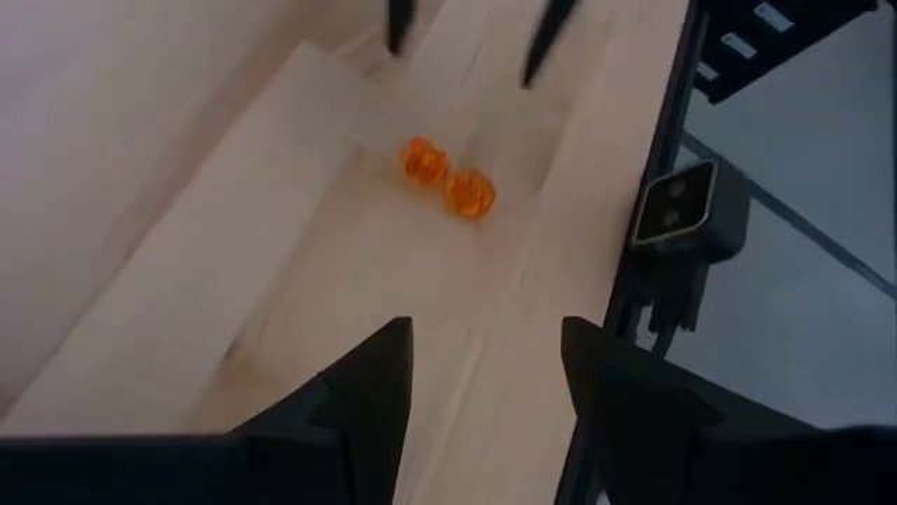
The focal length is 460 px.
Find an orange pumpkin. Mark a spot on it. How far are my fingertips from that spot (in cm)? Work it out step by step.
Where the fingertips would meet: pixel (494, 336), depth ≈ 11.0 cm
Orange pumpkin: pixel (468, 184), depth ≈ 22.1 cm
Ahead = object depth − fingertip depth = 22.1 − 11.0 = 11.1 cm
Right of the fingertips ≈ -0.2 cm
Down from the fingertips ≈ -5.4 cm
Straight-line distance = √(ahead² + right² + down²) = √(11.1² + (-0.2)² + (-5.4)²) = 12.3 cm
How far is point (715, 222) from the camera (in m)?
0.207
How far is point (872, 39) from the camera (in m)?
2.456
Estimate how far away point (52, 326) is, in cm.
15.3
